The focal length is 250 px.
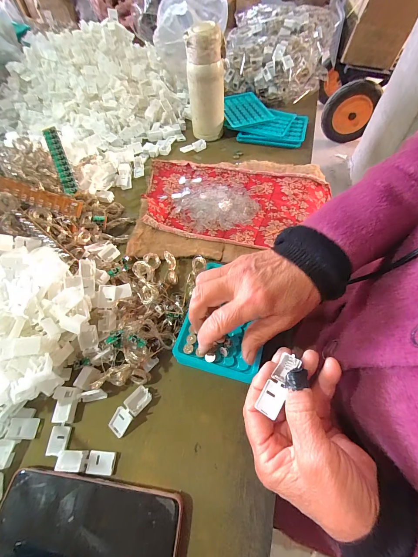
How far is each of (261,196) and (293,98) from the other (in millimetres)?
332

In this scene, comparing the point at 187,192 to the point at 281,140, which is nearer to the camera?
the point at 187,192

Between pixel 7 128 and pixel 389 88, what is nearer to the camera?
pixel 7 128

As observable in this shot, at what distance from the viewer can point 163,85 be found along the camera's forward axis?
0.56 metres

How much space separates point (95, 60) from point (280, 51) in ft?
1.31

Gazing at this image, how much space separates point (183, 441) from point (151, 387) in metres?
0.07

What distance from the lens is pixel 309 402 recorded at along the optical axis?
0.20 meters

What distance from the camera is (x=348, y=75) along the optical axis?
137.1 centimetres

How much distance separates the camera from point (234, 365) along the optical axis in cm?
27.4

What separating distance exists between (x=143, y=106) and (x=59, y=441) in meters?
0.64

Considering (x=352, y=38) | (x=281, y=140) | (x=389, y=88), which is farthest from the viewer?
(x=352, y=38)

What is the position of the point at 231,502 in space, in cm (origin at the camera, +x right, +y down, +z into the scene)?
(2.1, 20.6, 23.1)

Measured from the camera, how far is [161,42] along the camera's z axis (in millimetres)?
529

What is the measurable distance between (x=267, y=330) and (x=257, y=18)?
34.13 inches

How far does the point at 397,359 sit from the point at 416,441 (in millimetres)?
56

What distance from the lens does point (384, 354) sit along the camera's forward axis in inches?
8.54

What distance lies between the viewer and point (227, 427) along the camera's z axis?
0.27 meters

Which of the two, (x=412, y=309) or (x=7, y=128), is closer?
(x=412, y=309)

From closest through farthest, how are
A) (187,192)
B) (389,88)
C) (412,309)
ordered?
(412,309), (187,192), (389,88)

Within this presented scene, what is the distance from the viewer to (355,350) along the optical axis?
0.26 m

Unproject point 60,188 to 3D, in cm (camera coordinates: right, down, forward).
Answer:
(-22.3, -13.5, 37.8)

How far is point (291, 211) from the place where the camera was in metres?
0.41

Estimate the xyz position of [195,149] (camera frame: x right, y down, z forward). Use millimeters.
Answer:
(-27, -265, 515)
